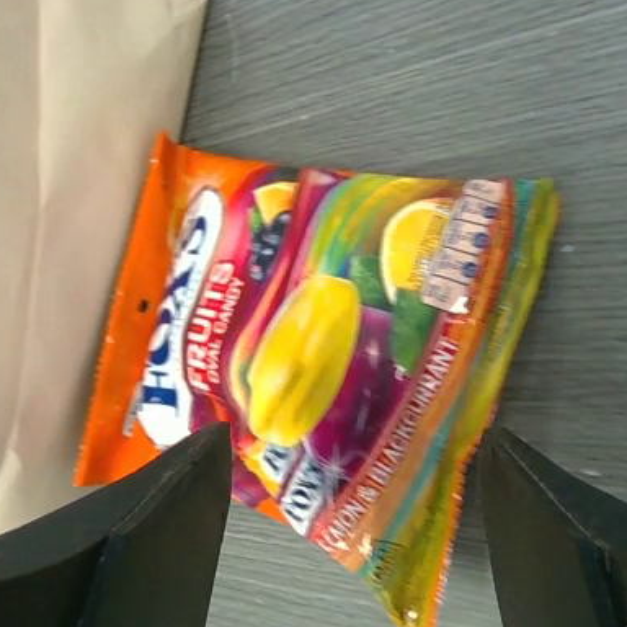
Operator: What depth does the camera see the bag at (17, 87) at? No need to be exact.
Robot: 8 in
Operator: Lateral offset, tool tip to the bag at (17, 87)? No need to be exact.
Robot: 4 in to the left
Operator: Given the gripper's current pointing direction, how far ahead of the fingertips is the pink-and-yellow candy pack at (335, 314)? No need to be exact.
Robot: 2 in
